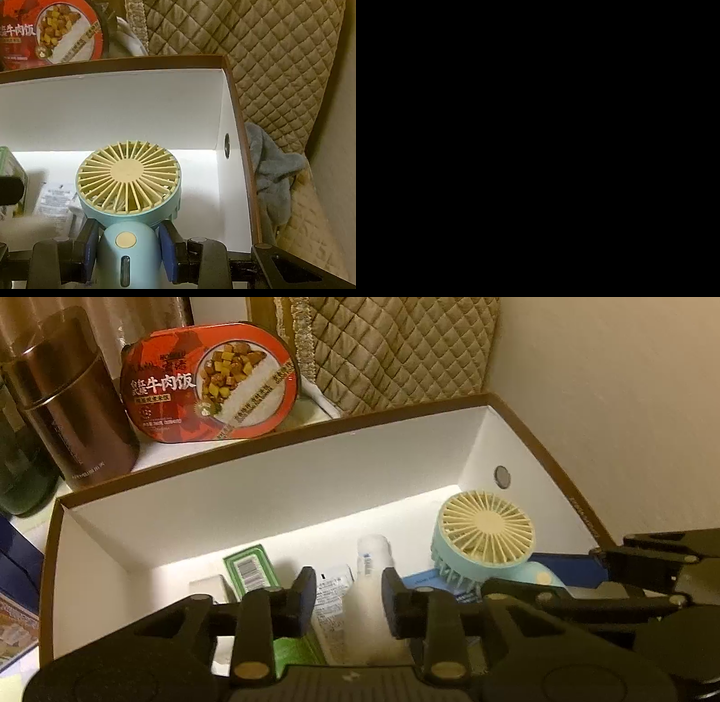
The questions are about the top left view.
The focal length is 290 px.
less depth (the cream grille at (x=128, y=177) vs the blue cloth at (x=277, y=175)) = cream grille
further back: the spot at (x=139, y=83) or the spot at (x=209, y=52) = spot at (x=209, y=52)
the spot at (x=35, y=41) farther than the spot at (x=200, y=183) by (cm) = 8
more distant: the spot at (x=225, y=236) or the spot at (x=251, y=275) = spot at (x=225, y=236)
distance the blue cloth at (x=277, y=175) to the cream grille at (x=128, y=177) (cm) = 47
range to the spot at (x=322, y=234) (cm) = 58
